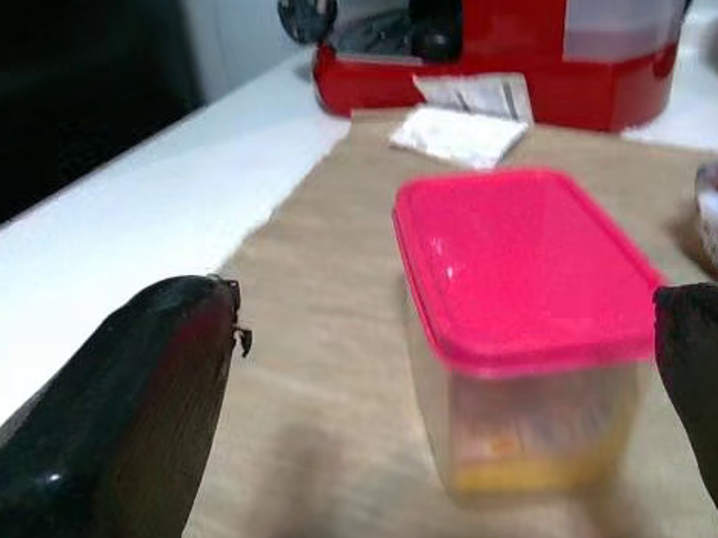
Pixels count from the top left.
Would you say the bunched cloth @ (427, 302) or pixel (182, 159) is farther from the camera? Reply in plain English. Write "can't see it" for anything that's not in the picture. can't see it
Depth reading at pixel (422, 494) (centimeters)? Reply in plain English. The depth is 18.4 centimetres.
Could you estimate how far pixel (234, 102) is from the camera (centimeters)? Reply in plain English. Roughly 49.9 centimetres from the viewpoint.
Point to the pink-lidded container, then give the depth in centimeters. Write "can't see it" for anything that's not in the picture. (518, 312), 14.8 centimetres
